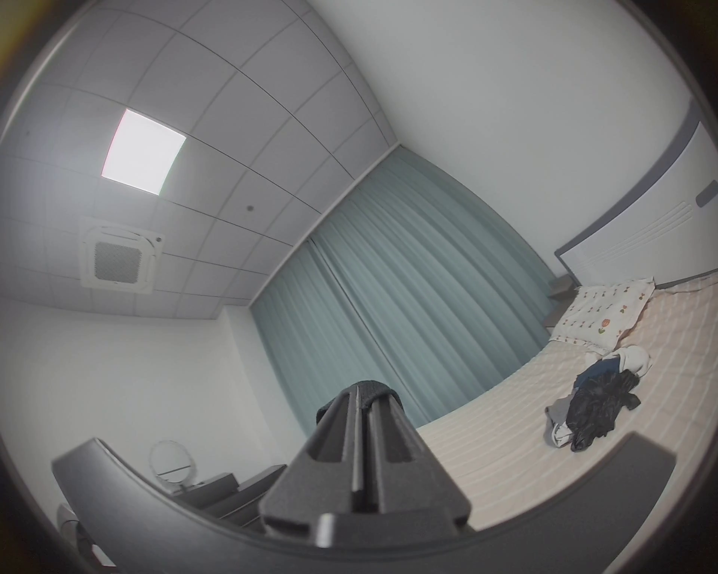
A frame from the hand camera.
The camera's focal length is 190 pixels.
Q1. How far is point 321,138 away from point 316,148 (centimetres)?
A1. Around 11.1 cm, point to point.

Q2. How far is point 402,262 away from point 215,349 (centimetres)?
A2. Around 287.4 cm, point to point.

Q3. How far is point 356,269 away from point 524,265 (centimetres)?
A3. Around 166.8 cm, point to point.

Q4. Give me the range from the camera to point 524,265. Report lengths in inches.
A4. About 54.0 in from the camera.

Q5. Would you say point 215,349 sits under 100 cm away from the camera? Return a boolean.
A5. False

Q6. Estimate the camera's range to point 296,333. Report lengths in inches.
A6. Roughly 96.7 in.

